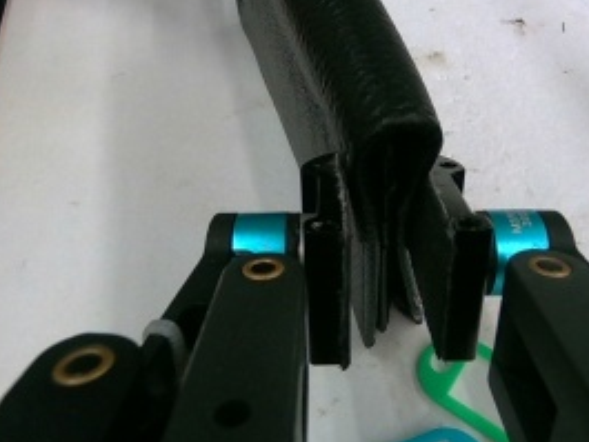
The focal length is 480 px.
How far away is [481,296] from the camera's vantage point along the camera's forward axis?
0.277 feet

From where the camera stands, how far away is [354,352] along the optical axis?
0.148m

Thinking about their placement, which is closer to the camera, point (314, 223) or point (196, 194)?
point (314, 223)

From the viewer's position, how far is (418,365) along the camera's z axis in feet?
0.463

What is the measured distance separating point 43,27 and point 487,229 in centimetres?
27.3

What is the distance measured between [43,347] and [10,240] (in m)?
0.049

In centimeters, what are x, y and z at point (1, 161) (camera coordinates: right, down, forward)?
(-12.2, -2.5, 21.4)

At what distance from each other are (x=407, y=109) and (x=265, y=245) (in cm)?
3.7

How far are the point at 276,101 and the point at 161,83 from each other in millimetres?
65

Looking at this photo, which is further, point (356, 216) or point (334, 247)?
point (356, 216)

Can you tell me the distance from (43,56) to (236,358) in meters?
0.250

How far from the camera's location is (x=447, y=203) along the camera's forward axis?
0.087 metres

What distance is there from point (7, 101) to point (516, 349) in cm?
24.6

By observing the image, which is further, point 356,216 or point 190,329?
point 356,216

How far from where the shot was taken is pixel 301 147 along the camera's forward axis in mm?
167

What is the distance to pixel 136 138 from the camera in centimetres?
21.2

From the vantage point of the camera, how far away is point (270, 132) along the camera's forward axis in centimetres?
20.5

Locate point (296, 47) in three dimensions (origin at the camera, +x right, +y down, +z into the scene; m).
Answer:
(0.001, -0.044, 0.124)

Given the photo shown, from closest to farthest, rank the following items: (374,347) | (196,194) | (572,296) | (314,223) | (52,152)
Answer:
(572,296) < (314,223) < (374,347) < (196,194) < (52,152)

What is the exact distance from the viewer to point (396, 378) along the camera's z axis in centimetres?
14.1

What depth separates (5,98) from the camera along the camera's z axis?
0.781 ft

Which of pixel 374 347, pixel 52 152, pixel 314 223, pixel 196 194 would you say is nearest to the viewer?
pixel 314 223

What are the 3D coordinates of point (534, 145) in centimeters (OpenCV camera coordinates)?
(9.6, -3.0, 18.5)
